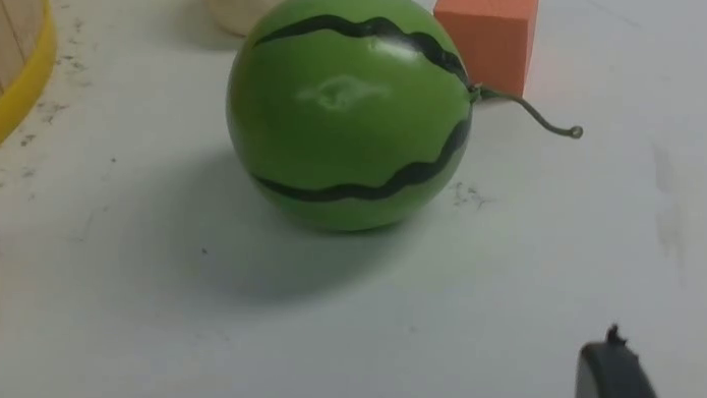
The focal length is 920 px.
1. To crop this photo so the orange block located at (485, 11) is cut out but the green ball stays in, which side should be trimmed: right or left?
right
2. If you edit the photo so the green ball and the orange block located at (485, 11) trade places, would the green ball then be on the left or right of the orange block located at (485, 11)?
right
